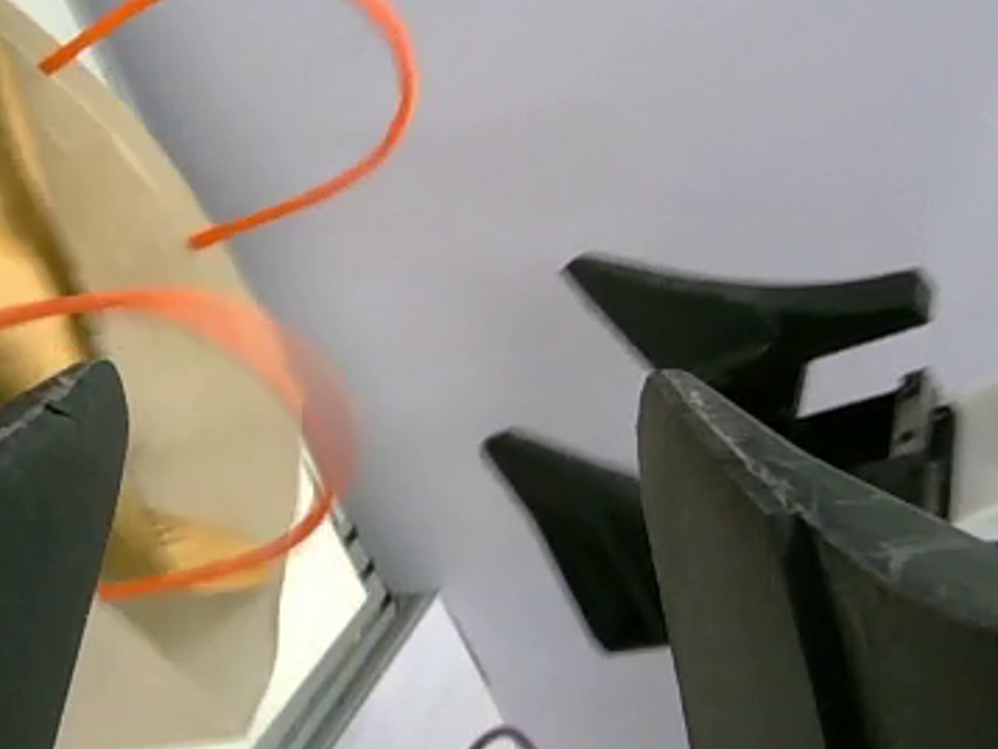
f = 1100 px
**Need the left-right offset of the beige bag @ (171, 669) wrt the fingertips.**
Maybe 6.0 cm left.

**How far should I advance the hand so its fingertips are level with the beige bag @ (171, 669)?**
I'd say 2.0 cm.

